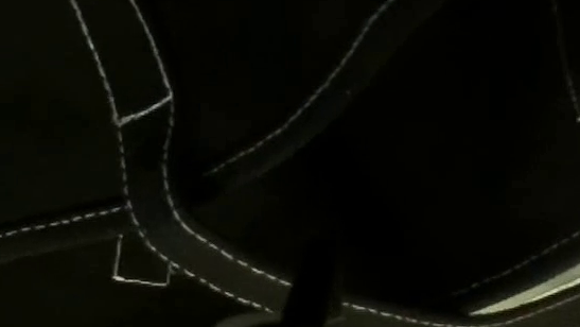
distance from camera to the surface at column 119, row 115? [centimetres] 25.6 cm
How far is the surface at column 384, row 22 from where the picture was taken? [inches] 7.3 in
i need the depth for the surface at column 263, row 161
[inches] 9.1 in
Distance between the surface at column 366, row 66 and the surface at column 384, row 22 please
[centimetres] 1.5 cm
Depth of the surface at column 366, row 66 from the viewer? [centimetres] 19.8 cm
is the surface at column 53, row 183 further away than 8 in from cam Yep
